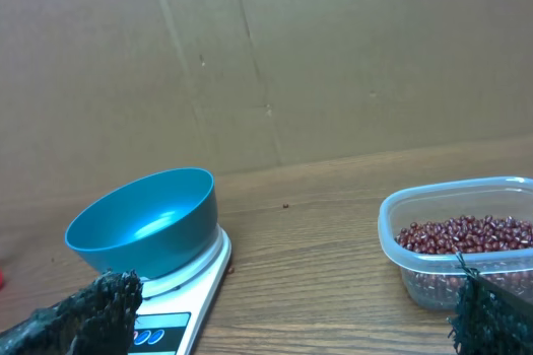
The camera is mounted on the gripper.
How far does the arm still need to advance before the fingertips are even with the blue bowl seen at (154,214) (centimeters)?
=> approx. 31.4 centimeters
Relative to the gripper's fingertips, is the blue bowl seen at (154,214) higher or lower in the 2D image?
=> higher
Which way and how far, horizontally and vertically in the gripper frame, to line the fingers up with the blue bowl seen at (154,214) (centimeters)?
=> left: 20.5 centimeters, down: 17.2 centimeters
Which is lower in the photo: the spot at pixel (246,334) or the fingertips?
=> the spot at pixel (246,334)
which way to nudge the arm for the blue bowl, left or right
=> left
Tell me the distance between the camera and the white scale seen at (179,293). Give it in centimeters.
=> approx. 34.9 centimeters
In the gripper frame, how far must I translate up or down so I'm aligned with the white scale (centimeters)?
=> down: 19.3 centimeters
